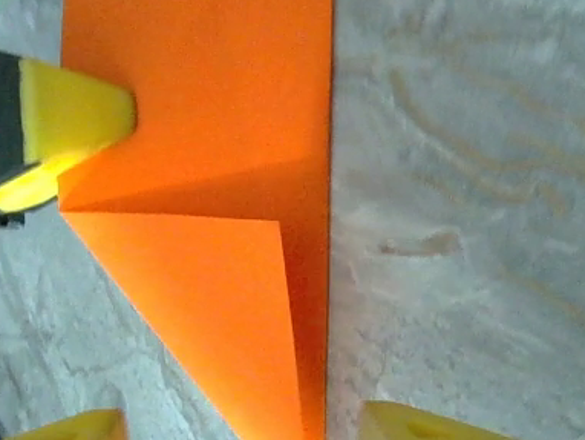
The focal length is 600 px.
which one is more distant pixel (267, 55) or pixel (409, 97) Pixel (267, 55)
Say the depth of pixel (141, 377). 10 inches
Tell me the distance between pixel (273, 112) and pixel (542, 75). 3 inches
How far are pixel (29, 391) and pixel (247, 382) from each other? 8 inches
How much distance separates the camera from pixel (247, 382)? 7 inches
As seen in the photo, which lies farther from the camera: pixel (273, 112) or pixel (29, 391)? Pixel (29, 391)
